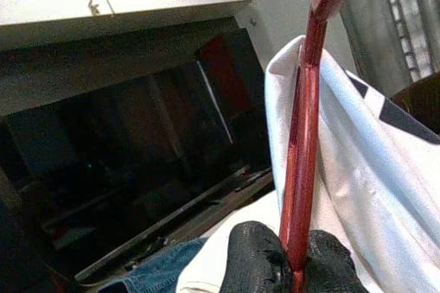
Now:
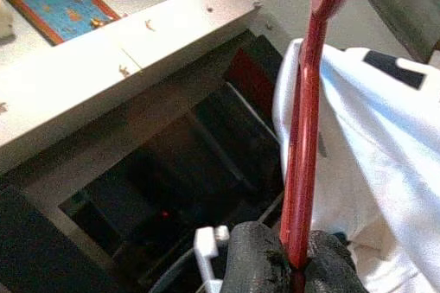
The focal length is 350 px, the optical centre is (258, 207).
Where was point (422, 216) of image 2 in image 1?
hidden
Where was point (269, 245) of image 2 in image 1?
on the gripper
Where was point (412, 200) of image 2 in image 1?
hidden
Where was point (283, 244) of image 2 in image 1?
on the gripper
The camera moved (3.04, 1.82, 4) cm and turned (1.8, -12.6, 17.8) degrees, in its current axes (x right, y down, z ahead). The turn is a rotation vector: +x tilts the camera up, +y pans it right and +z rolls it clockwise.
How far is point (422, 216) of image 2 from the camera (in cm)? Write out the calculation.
Match in image 1: hidden, so can't triangulate
Depth ≈ 20.0 cm
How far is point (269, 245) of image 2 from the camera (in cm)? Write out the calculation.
Match in image 1: it moves with the camera, so can't triangulate
Depth ≈ 7.7 cm
